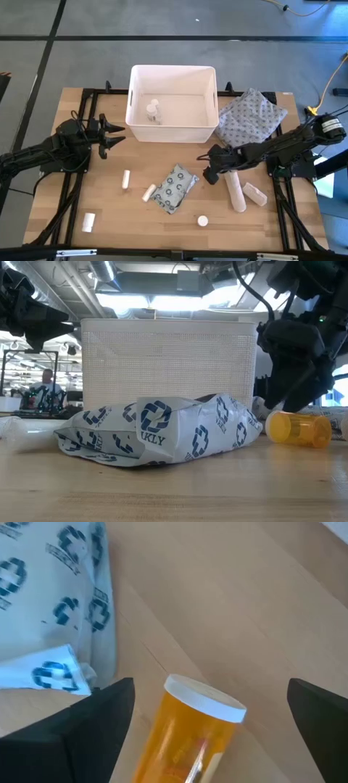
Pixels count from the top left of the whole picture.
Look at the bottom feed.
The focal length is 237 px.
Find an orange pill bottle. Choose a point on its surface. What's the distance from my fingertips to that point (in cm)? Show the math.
Where the fingertips would meet: pixel (214, 692), depth ~ 10.9 cm
Orange pill bottle: pixel (193, 733), depth ~ 11.4 cm
Ahead = object depth - fingertip depth = 11.4 - 10.9 = 0.5 cm
Right of the fingertips ~ -1.0 cm
Down from the fingertips ~ 2.1 cm
Total distance = sqrt(ahead**2 + right**2 + down**2) = sqrt(0.5**2 + (-1.0)**2 + 2.1**2) = 2.4 cm
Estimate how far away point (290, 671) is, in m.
0.144
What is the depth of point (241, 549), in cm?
16.1
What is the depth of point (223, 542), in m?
0.164
